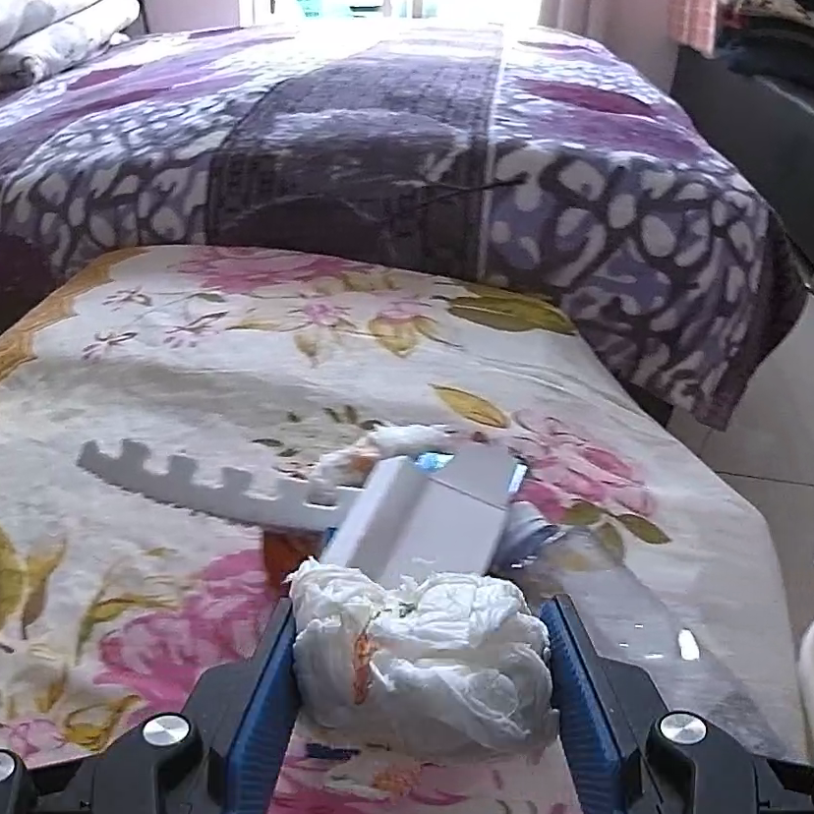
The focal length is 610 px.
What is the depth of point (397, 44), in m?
0.964
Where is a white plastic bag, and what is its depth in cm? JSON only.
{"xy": [435, 668], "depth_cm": 9.0}
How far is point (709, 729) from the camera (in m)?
0.073
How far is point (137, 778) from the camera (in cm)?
6.3
